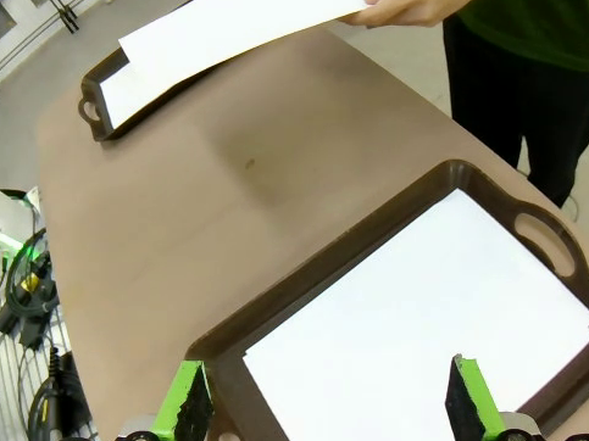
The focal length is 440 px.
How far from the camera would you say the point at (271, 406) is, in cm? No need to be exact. That's 42 centimeters.
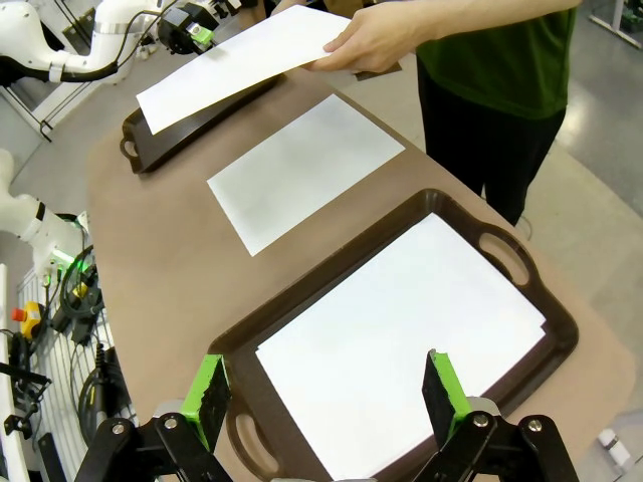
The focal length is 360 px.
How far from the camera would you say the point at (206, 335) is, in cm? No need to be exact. That's 50 centimeters.
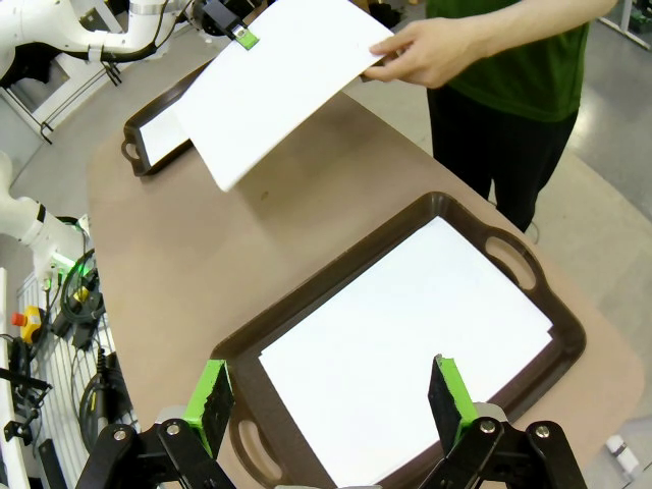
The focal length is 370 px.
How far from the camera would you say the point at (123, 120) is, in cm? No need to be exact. That's 286 centimeters.
